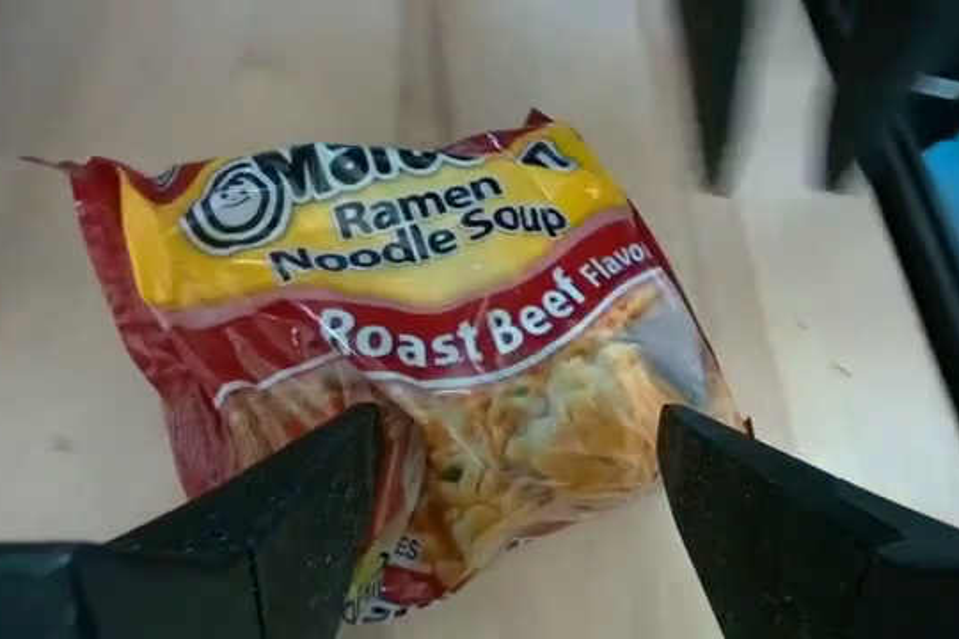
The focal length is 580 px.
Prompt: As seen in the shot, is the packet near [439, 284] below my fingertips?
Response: No.

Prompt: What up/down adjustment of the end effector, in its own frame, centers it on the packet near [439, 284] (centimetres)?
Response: Move 2.3 centimetres up.

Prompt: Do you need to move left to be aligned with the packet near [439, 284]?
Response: yes

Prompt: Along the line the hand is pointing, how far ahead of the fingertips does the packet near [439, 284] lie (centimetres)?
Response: The packet near [439, 284]: 1.7 centimetres.

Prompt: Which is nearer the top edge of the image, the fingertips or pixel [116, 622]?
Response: The fingertips are closer to the top edge than pixel [116, 622].

